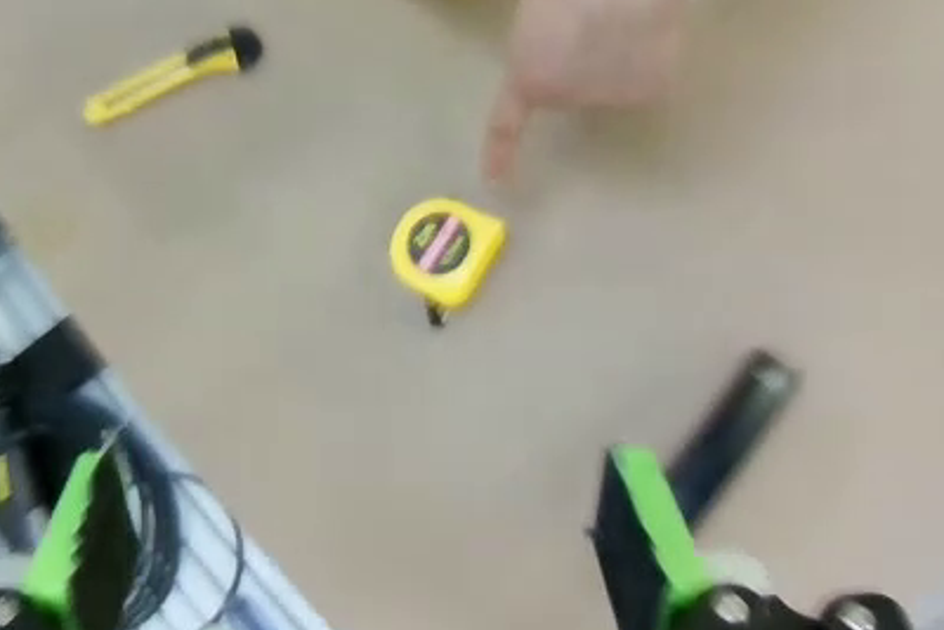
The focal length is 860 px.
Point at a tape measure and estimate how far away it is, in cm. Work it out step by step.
Pixel: (444, 244)
Edge pixels: (415, 292), (468, 206)
Apparent size = √((468 − 415)² + (292 − 206)²) = 101 px
Real size ≈ 6.0 cm
Distance from the camera = focal length × real size / apparent size = 860 × 6.0 / 101 = 51.1 cm
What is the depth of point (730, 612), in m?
0.09
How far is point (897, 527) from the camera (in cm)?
38.9
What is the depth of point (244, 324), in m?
0.55
